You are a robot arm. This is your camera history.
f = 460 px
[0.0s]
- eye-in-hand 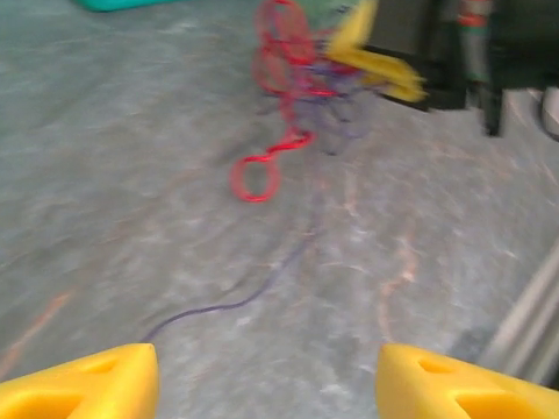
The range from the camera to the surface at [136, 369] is 3.2 inches.
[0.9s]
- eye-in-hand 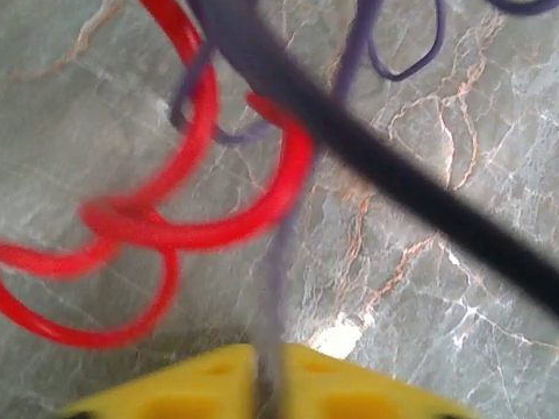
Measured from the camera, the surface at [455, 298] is 4.8 inches away.
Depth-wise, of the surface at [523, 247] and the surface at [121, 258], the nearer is the surface at [121, 258].
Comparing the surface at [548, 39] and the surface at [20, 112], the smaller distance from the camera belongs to the surface at [20, 112].
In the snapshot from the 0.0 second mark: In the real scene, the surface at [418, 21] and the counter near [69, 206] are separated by 8.5 inches, point to point.
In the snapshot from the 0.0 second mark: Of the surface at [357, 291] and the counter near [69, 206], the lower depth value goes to the counter near [69, 206].
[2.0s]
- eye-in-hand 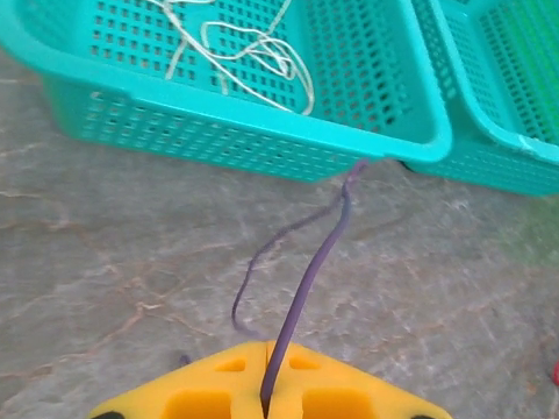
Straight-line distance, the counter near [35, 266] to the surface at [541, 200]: 19.8 inches.
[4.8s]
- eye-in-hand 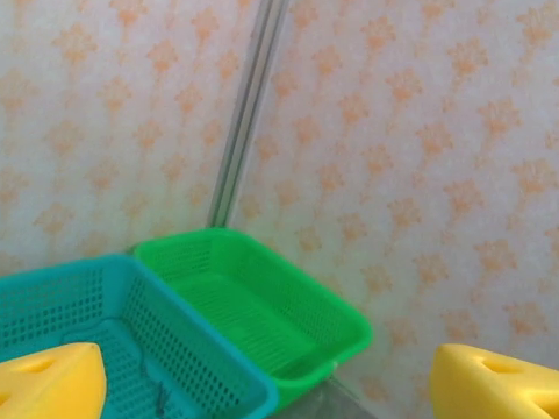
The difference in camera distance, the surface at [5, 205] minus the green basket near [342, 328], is -7.8 inches.
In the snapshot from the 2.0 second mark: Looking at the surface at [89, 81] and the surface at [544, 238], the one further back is the surface at [544, 238].
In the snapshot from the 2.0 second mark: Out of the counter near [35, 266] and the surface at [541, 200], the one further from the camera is the surface at [541, 200].
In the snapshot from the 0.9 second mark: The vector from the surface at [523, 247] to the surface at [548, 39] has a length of 2.7 inches.
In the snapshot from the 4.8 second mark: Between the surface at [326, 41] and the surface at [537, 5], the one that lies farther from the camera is the surface at [326, 41].
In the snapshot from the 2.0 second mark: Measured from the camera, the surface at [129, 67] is 12.6 inches away.
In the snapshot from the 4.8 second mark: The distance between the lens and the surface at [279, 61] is 32.0 inches.
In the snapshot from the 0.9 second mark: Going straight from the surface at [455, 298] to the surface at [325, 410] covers 2.4 inches.
